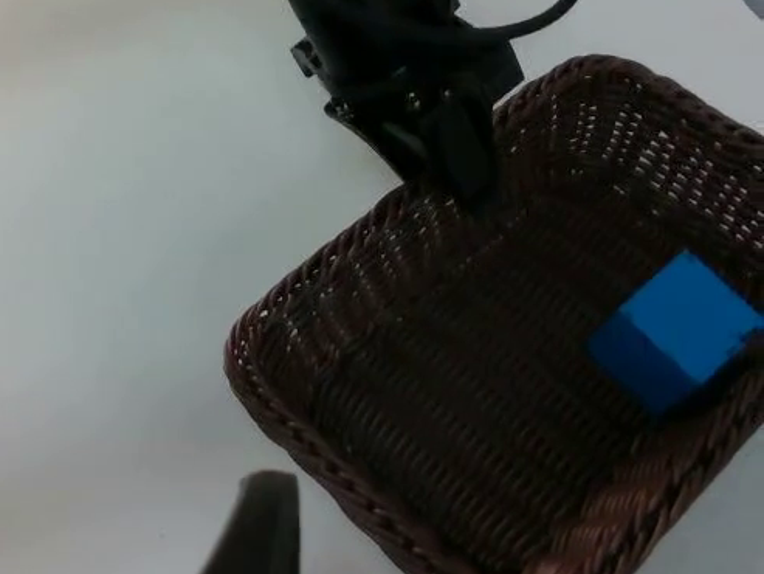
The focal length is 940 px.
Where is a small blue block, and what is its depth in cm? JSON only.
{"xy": [682, 325], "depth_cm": 43.9}
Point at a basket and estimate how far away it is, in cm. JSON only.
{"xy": [417, 366], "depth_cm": 49.0}
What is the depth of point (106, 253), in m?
0.540
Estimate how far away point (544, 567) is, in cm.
41.7
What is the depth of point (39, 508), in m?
0.462
